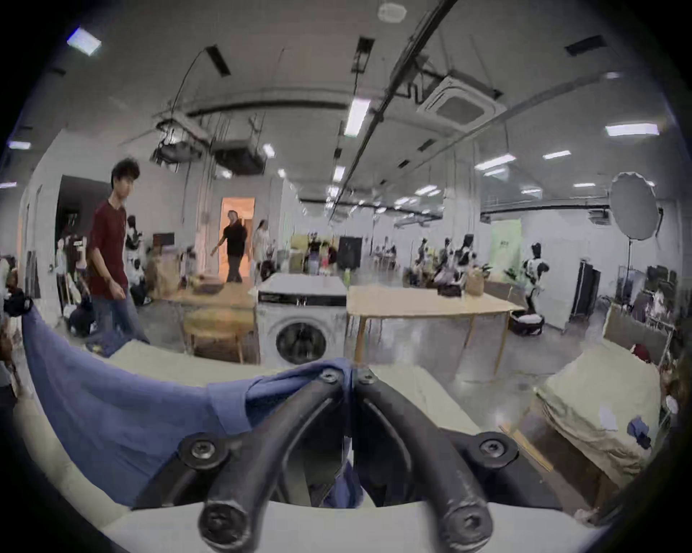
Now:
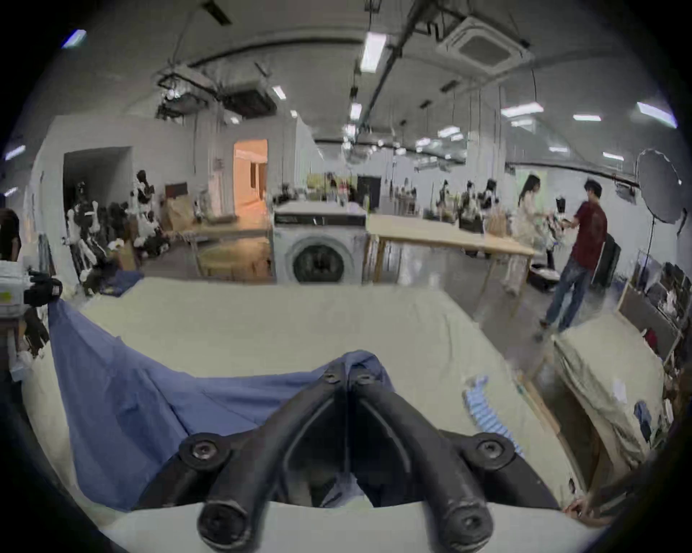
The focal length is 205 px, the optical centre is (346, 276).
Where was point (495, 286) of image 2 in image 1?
[477, 340]
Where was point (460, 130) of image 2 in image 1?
[436, 187]
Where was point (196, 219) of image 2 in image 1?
[182, 282]
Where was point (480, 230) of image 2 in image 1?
[458, 294]
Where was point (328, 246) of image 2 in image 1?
[311, 324]
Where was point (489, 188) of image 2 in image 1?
[466, 244]
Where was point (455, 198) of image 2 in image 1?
[434, 255]
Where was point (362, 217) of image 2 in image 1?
[343, 297]
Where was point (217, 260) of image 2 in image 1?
[201, 327]
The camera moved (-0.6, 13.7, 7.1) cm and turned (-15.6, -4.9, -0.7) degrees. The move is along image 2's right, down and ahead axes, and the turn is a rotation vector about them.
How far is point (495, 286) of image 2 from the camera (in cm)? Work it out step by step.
In image 1: (477, 340)
Lens distortion: too large to triangulate
Depth by eye ≈ 237.3 cm
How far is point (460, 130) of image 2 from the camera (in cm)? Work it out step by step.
In image 1: (436, 187)
Lens distortion: too large to triangulate
Depth by eye ≈ 490.5 cm
